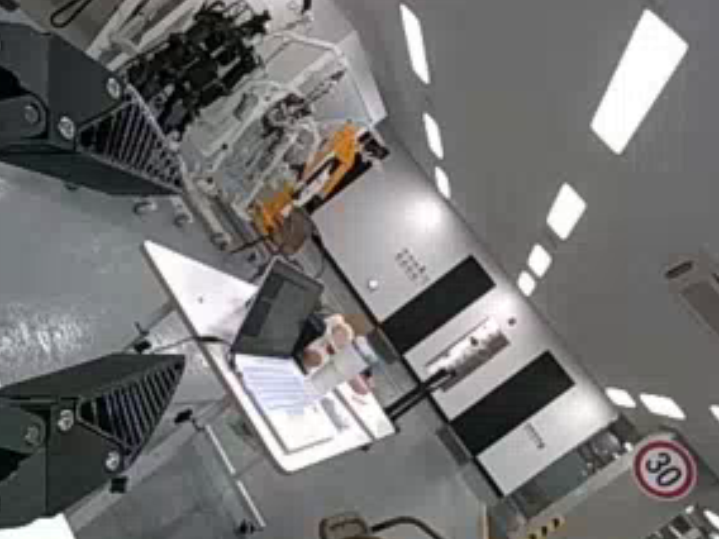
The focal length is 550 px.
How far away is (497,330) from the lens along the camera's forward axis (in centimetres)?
911.3

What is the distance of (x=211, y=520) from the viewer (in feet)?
6.62

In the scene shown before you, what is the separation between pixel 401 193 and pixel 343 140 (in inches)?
99.12

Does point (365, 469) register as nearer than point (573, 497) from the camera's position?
Yes

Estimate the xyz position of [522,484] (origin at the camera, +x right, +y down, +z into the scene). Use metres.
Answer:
(2.740, 3.613, 9.159)

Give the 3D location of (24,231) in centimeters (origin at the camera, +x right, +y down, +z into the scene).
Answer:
(-139.0, -15.8, 227.4)

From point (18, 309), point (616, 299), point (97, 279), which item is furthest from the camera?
point (616, 299)

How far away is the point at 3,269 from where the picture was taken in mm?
1986

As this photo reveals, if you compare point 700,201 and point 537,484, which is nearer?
point 700,201

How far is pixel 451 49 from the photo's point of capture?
16.439ft

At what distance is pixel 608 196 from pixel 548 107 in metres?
0.85

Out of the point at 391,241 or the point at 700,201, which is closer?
the point at 700,201

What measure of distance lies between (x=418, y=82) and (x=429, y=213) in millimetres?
2827

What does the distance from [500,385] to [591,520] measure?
2525 millimetres

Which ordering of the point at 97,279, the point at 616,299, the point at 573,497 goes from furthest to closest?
the point at 573,497, the point at 616,299, the point at 97,279

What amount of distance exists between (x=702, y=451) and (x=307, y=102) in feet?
20.47

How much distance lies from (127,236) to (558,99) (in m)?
3.04

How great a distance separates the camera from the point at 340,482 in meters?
3.54

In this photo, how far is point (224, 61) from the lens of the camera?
10.641 ft

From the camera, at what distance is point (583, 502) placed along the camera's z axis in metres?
7.26

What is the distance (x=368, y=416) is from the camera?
1.87 metres

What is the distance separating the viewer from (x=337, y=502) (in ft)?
10.69

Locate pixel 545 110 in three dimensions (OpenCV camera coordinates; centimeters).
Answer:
(143.2, -122.9, 421.0)
